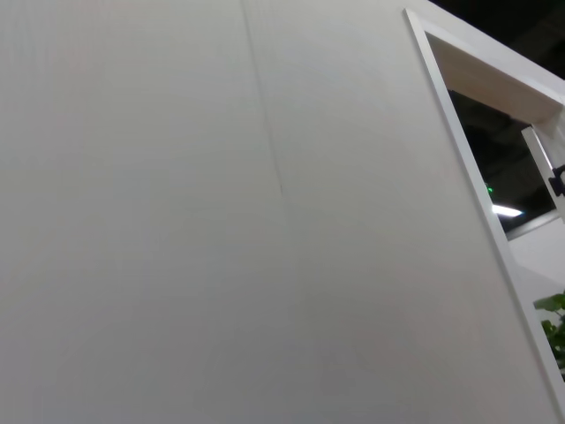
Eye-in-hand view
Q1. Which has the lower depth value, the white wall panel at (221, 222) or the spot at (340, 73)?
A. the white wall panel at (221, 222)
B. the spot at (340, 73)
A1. A

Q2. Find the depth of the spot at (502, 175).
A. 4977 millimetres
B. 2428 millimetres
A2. A

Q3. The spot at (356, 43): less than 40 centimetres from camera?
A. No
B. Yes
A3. A

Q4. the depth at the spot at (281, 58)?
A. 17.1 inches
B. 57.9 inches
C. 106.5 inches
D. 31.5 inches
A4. D

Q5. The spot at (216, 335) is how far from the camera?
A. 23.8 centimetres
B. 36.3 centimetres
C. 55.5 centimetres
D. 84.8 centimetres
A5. C

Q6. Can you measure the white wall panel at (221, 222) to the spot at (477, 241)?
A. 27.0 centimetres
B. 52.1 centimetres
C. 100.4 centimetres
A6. B

